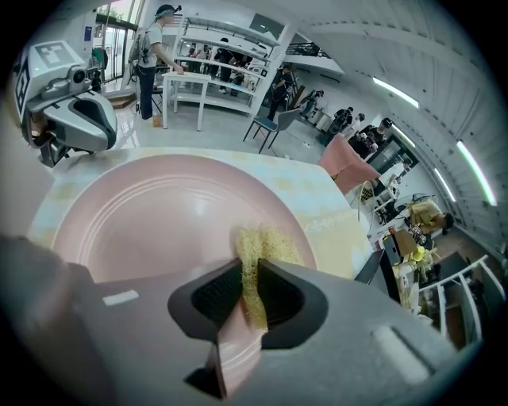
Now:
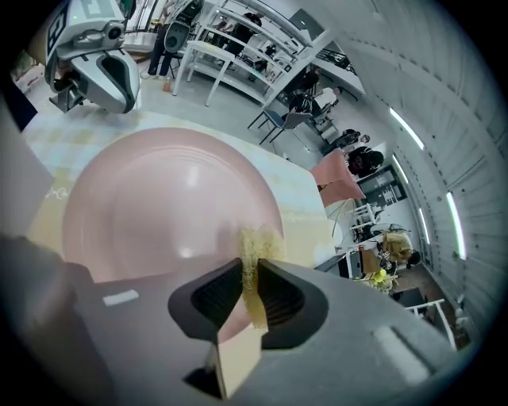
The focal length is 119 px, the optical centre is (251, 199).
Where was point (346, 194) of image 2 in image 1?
[361, 178]
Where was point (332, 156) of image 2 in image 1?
[334, 144]
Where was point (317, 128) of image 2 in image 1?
[310, 122]
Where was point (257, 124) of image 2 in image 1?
[251, 134]
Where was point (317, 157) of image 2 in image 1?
[319, 149]
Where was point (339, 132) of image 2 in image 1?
[331, 118]
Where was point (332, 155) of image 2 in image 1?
[334, 143]
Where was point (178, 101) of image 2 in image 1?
[171, 132]
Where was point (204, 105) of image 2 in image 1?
[196, 130]
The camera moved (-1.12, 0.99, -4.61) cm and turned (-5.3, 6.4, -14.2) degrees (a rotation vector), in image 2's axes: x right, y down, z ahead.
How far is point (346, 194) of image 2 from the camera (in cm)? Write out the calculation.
Match in image 1: (361, 178)
Lens distortion: too large to triangulate
Depth by eye ~ 116.3 cm
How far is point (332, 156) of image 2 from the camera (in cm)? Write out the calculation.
Match in image 1: (334, 144)
Lens distortion: too large to triangulate
Depth by eye ~ 116.9 cm
